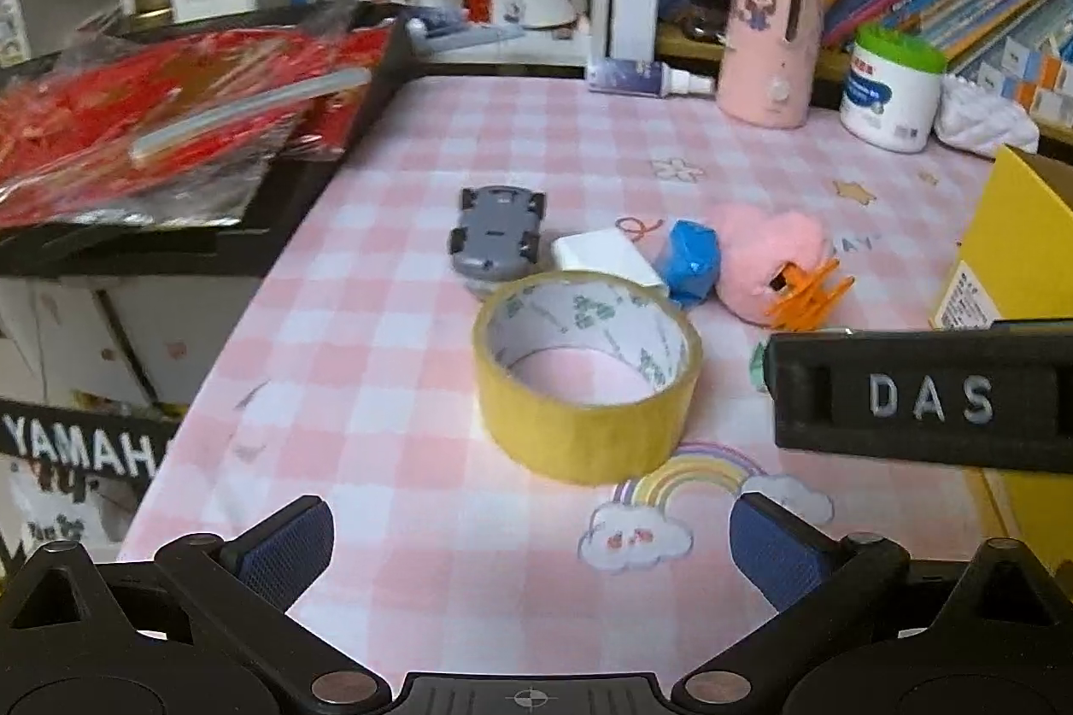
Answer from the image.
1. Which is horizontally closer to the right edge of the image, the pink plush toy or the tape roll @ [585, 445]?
the pink plush toy
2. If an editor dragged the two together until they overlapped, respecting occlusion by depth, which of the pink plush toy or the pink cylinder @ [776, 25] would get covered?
the pink cylinder
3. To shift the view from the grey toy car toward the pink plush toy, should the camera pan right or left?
right
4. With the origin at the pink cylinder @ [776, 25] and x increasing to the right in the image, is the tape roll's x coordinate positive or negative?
negative
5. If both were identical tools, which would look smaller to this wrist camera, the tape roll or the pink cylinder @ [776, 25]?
the pink cylinder
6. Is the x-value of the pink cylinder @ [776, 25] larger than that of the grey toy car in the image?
yes
